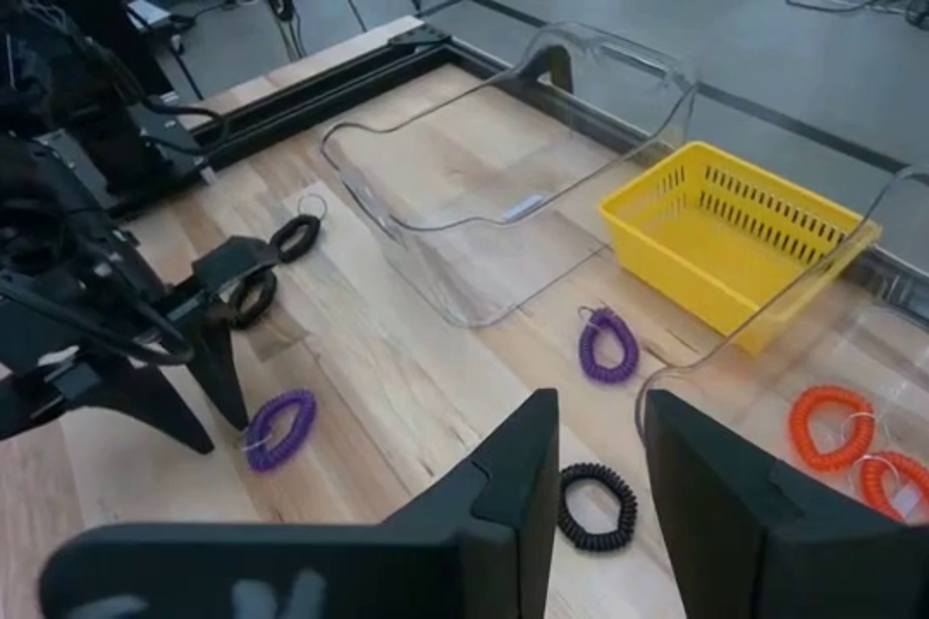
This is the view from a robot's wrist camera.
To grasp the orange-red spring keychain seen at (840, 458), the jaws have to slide right.
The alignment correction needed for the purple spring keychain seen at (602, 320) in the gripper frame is 3 centimetres right and 9 centimetres down.
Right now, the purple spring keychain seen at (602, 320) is 29 centimetres from the gripper tips.
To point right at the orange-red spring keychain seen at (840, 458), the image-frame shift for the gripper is down.
